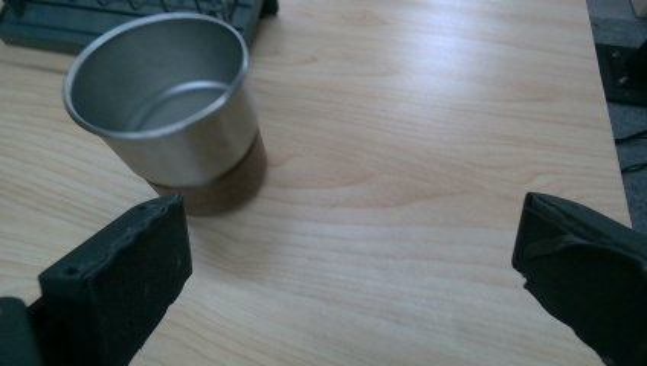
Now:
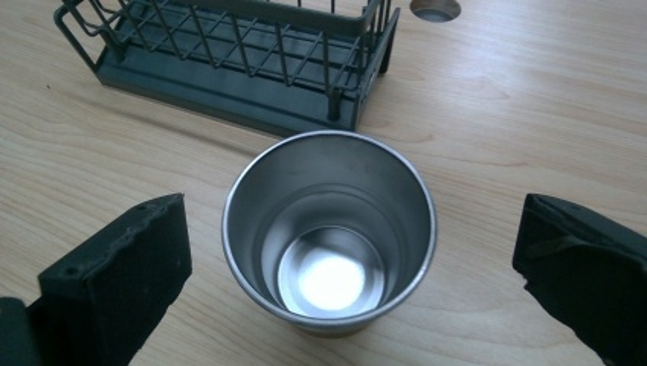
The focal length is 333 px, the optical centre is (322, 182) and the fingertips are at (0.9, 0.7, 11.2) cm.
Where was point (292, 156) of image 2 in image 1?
[146, 44]
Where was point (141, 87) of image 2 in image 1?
[43, 40]
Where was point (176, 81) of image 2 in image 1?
[76, 30]
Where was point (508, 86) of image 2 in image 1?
[388, 15]
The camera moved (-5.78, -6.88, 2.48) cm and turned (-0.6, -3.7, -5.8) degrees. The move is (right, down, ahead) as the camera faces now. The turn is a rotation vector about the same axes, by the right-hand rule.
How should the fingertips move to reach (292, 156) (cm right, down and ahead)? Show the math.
Same point in image 1: (146, 44)
Lens distortion: small
With the camera's turn undone = (146, 44) rotated by (0.6, 3.7, 5.8) degrees = (186, 28)
Disparity in y = 28 - 156 = -128 px
Pixels from centre = 28 - 182 = -154 px
Depth = (focal length * move down - pixels from centre * move ahead) / disparity = (333 * (-6.88) - (-154) * 2.48) / (-128) = (-2291.04 - (-381.92)) / (-128) = -1909.12 / (-128) = 14.9 cm
Right of the camera = (x - centre x) * depth / focal length = (292 - 322) * 14.9 / 333 = -1.3 cm
Down from the camera = (y - centre y) * depth / focal length = (156 - 182) * 14.9 / 333 = -1.2 cm
Offset = (right, down, depth) - fingertips = (-1.3, -1.2, 14.9) - (0.9, 0.7, 11.2) = (-2.2, -1.9, 3.7) cm
Between the fingers? no
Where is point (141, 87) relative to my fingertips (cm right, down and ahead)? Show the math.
Same point in image 1: (43, 40)
Lens distortion: small
With the camera's turn undone = (43, 40) rotated by (0.6, 3.7, 5.8) degrees = (91, 18)
Disparity in y = 18 - 87 = -69 px
Pixels from centre = 18 - 182 = -164 px
Depth = (focal length * move down - pixels from centre * move ahead) / disparity = (333 * (-6.88) - (-164) * 2.48) / (-69) = (-2291.04 - (-406.72)) / (-69) = -1884.32 / (-69) = 27.3 cm
Right of the camera ~ -15.1 cm
Down from the camera ~ -7.8 cm
Offset = (right, down, depth) - fingertips = (-15.1, -7.8, 27.3) - (0.9, 0.7, 11.2) = (-16.0, -8.5, 16.1) cm
Between the fingers? no
